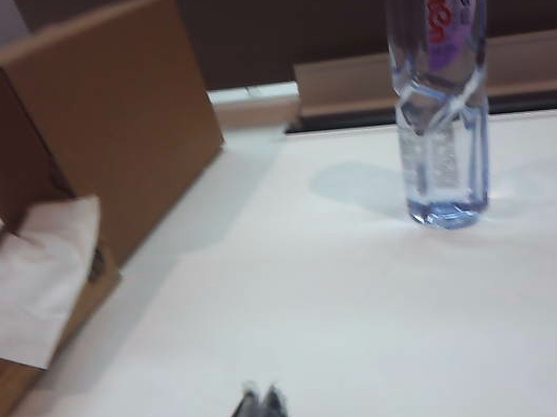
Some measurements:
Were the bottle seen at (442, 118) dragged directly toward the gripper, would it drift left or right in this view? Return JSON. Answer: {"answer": "left"}
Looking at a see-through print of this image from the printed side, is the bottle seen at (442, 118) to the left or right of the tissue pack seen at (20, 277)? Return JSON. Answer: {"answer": "right"}
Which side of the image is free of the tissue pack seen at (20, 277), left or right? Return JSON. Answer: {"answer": "right"}
